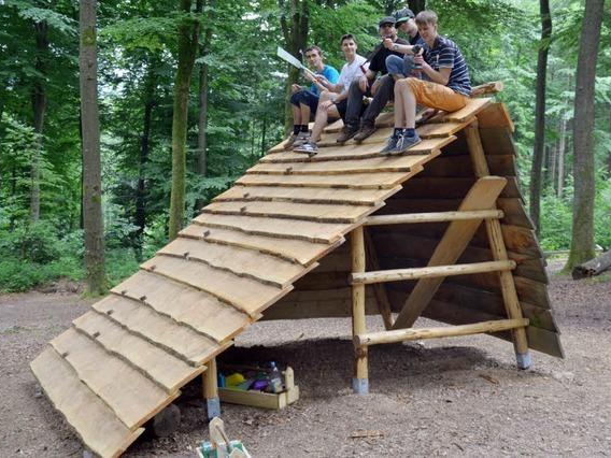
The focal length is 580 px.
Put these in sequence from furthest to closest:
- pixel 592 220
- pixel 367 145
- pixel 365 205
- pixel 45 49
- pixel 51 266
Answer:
pixel 45 49
pixel 51 266
pixel 592 220
pixel 367 145
pixel 365 205

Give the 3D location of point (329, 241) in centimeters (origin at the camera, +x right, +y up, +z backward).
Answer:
(19, -10, -454)

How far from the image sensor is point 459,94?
17.6 ft

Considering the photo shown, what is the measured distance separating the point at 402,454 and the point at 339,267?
12.7ft

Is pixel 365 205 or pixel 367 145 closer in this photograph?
pixel 365 205

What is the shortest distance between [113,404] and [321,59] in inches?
177

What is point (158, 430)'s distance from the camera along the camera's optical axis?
4484 mm

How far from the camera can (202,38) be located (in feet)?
58.9

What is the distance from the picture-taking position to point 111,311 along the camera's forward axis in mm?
6121

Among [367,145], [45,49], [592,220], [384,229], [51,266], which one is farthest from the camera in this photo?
[45,49]

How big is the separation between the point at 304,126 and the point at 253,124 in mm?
16585

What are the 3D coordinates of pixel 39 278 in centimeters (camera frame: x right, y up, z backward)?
(-620, -117, -1351)

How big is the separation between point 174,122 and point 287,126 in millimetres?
2537

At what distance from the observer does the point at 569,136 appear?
2867 cm

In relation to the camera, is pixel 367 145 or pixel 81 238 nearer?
pixel 367 145

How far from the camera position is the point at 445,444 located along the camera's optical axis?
4069 millimetres

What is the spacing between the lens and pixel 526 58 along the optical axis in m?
23.9

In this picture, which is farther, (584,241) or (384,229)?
(584,241)

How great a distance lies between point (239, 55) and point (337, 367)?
1004 cm

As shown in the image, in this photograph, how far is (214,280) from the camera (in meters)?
5.24

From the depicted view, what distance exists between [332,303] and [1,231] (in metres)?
11.1

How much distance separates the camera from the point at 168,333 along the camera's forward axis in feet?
15.7

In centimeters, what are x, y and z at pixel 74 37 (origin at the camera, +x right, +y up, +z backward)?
(-667, 555, -1675)
